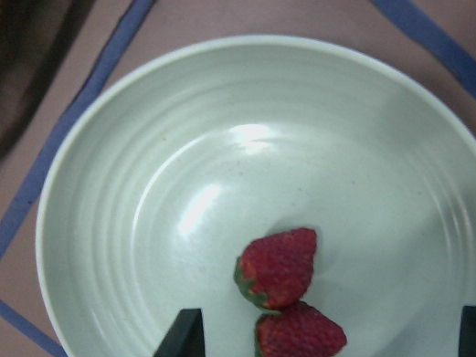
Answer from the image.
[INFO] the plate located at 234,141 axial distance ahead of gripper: 1.1 inches
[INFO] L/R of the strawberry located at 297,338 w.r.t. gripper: left
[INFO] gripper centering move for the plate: left 1.5 inches, up 2.6 inches
